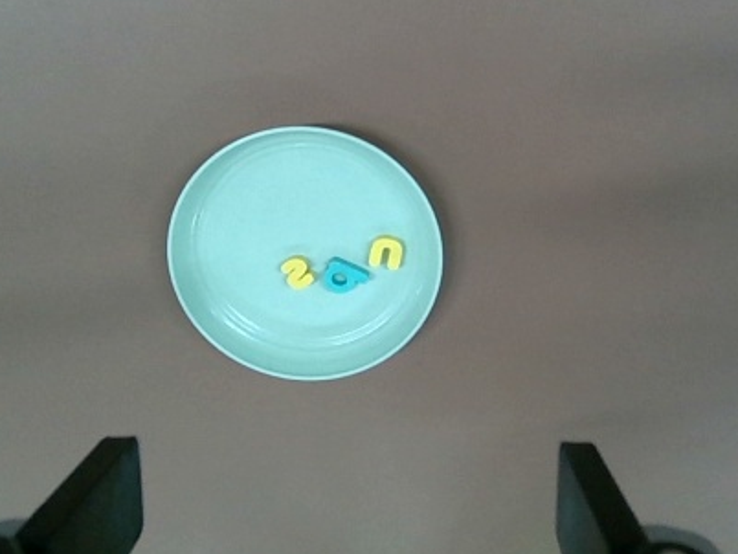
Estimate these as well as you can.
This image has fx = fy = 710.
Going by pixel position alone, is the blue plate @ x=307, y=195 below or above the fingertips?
Above
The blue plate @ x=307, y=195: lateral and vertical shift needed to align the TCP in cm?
Left 5.5 cm, up 2.1 cm
